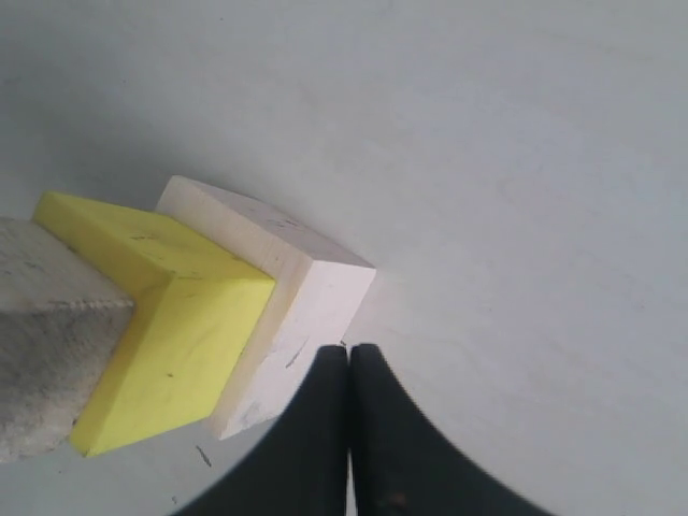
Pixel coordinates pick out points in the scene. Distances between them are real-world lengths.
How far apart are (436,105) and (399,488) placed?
231mm

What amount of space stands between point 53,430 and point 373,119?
203 mm

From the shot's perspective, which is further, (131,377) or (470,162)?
(470,162)

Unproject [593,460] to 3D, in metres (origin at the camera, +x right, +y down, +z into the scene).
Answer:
(0.108, 0.097, 0.231)

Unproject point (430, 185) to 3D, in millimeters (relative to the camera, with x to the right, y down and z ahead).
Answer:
(45, -26, 269)

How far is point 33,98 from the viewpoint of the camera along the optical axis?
384 mm

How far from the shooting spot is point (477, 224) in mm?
258

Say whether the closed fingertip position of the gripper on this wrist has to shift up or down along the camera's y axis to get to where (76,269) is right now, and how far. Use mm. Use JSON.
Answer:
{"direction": "up", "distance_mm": 24}

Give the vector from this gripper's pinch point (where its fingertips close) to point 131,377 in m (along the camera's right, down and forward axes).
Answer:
(-0.062, 0.007, 0.034)

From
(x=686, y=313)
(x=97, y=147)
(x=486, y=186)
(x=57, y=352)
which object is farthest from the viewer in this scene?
(x=97, y=147)

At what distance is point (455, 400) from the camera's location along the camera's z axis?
25.5 centimetres

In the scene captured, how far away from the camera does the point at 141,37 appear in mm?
350

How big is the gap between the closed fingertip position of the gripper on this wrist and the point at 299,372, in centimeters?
13.2

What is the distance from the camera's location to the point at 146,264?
0.15m

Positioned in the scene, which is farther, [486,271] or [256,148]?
[256,148]

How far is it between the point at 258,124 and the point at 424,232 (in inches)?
4.68

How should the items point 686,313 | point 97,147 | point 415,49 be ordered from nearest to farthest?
point 686,313 < point 415,49 < point 97,147

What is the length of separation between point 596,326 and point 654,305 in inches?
0.96

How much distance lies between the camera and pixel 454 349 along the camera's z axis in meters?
0.26

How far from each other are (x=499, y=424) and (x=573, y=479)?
0.120 ft

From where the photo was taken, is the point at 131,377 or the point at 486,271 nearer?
the point at 131,377

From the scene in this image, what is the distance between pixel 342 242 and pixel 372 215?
0.02 metres

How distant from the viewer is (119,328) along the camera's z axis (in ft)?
0.49

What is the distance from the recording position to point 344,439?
94mm

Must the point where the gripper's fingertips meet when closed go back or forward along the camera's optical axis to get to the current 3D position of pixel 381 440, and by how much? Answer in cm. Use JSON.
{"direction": "back", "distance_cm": 4.1}

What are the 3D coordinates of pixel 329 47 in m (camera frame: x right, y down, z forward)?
(-0.007, -0.106, 0.298)

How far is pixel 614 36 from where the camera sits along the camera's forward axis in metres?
0.24
